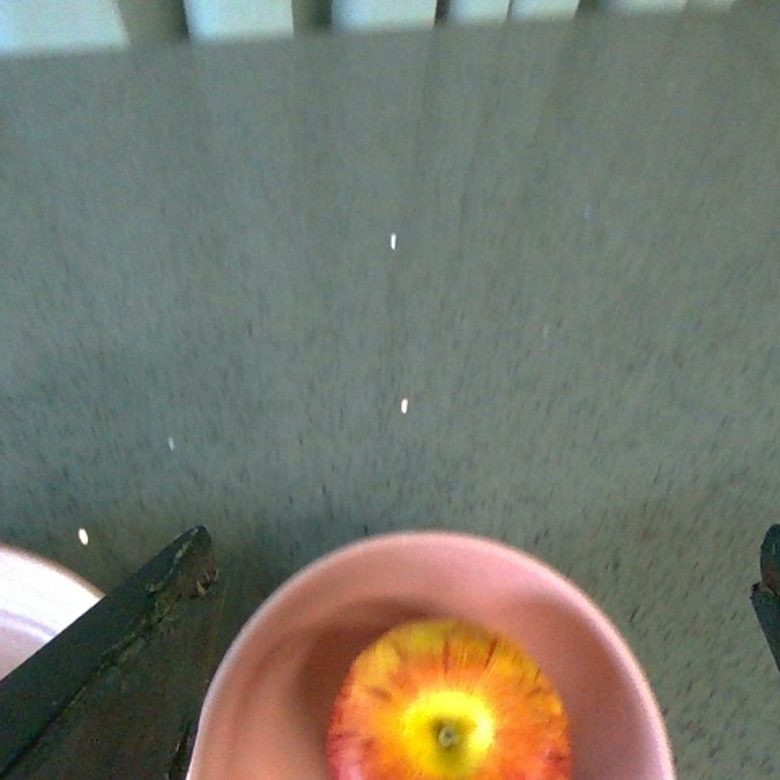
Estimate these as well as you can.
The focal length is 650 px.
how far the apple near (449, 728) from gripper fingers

about 9.2 cm

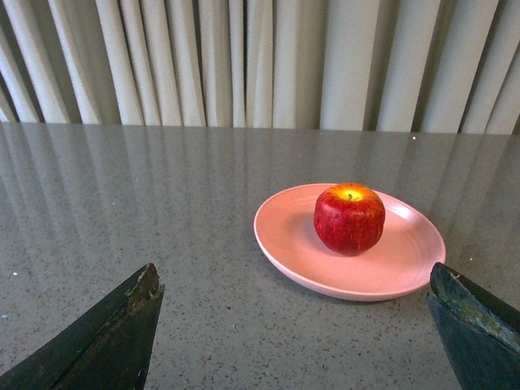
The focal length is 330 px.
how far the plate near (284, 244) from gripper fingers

about 25.0 cm

